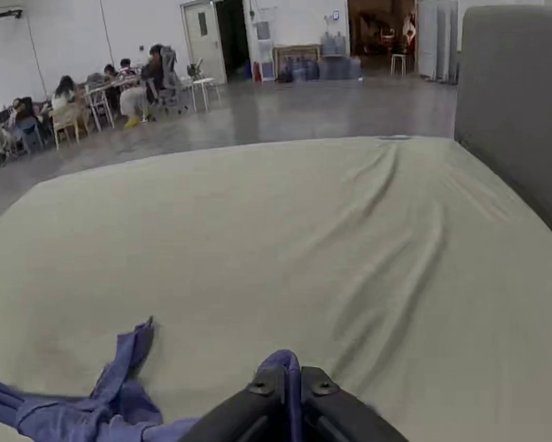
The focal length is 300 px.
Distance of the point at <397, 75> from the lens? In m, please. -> 5.811 m
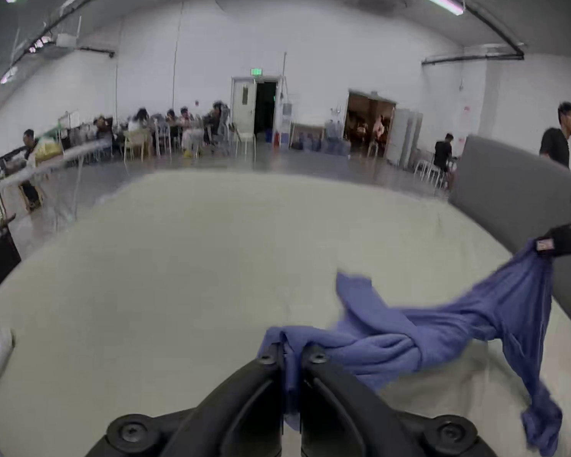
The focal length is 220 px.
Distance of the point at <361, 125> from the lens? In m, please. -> 6.808 m
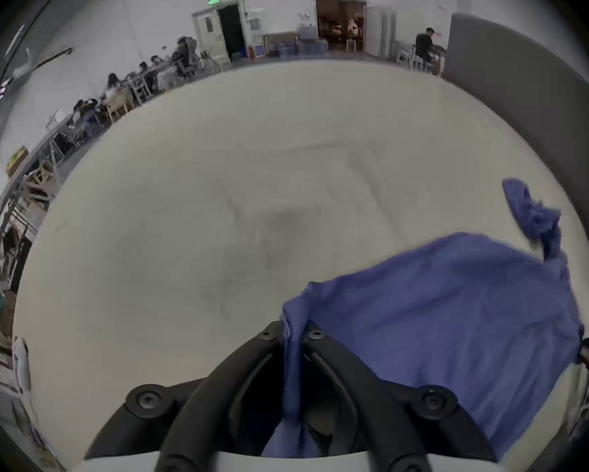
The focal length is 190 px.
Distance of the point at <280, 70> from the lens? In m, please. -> 0.577 m
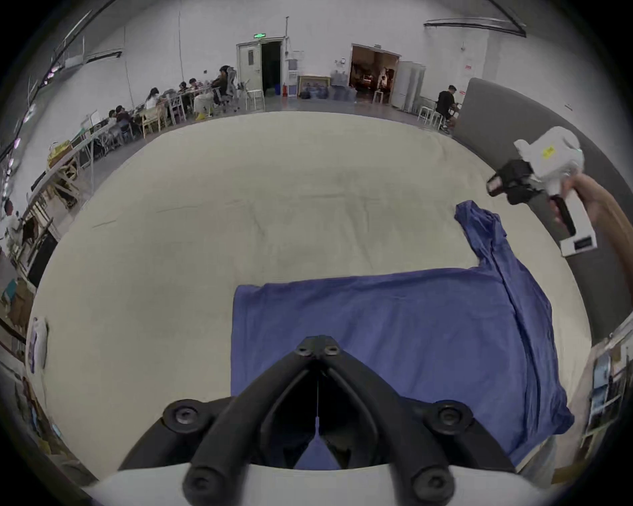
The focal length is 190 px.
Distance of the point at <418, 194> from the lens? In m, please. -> 0.375 m
